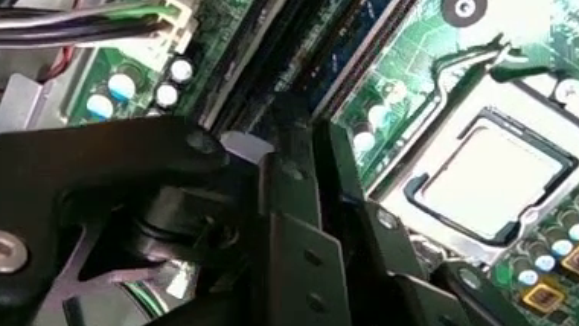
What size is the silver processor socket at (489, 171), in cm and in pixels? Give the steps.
True span ~ 5.5 cm
Edges: (443, 245), (539, 93)
Span in the image = sqrt((539 - 443)**2 + (245 - 93)**2) = 180 px
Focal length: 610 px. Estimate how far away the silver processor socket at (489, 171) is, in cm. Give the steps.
Distance from the camera = focal length * true span / span in the image = 610 * 5.5 / 180 = 18.6 cm
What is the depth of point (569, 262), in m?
0.190
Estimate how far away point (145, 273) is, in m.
0.113
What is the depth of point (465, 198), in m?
0.183
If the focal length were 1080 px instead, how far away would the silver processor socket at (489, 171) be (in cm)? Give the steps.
Distance from the camera = focal length * true span / span in the image = 1080 * 5.5 / 180 = 33.0 cm
